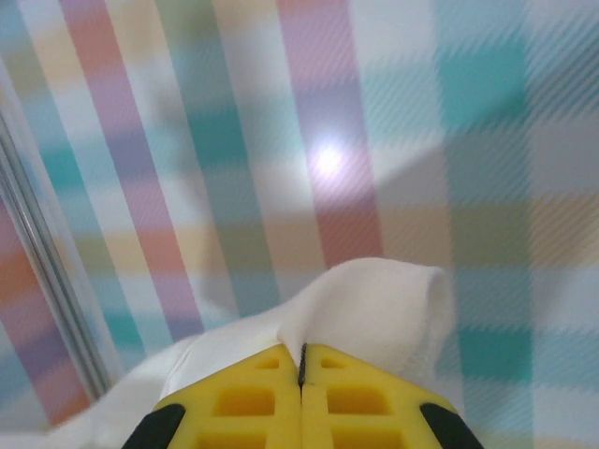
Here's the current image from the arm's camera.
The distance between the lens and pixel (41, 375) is 74.7 cm.
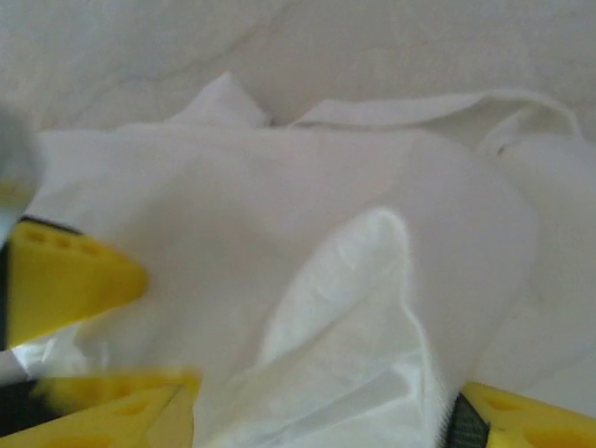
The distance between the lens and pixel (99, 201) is 23.9 cm.
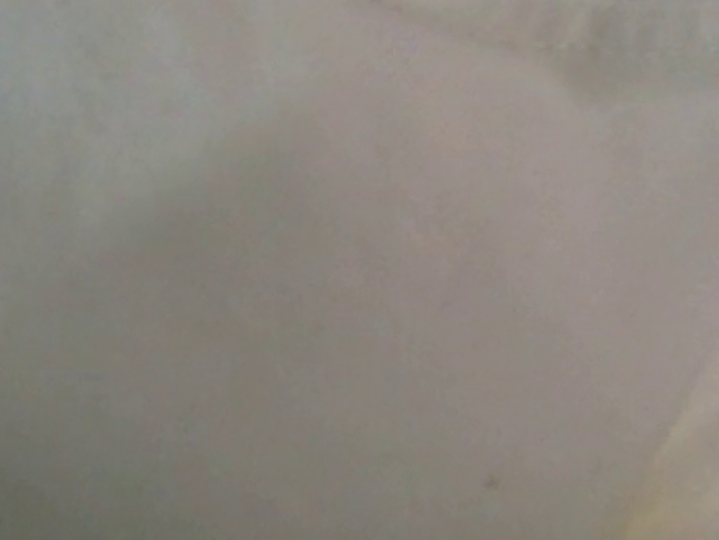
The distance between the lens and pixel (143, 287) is 6.8 cm.
